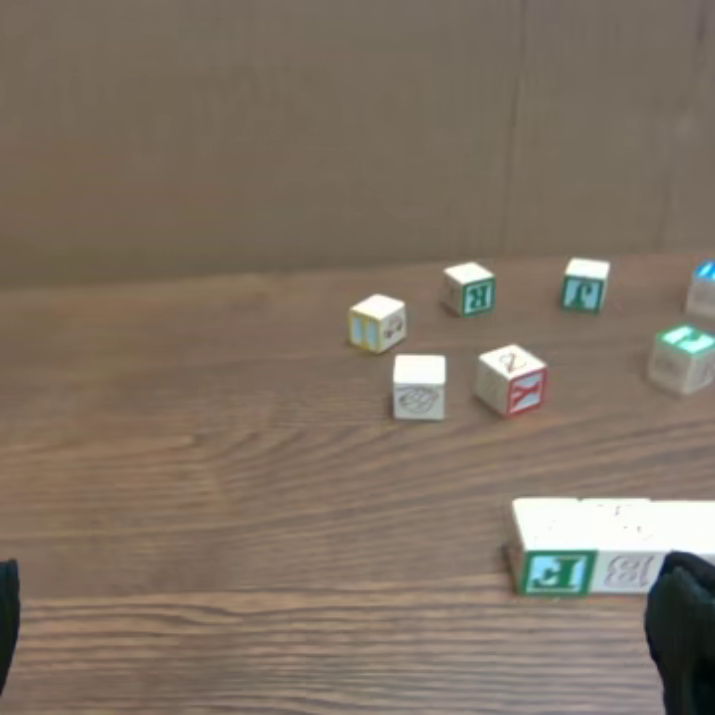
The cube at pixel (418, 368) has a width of 3 cm.
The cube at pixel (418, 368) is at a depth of 40 cm.
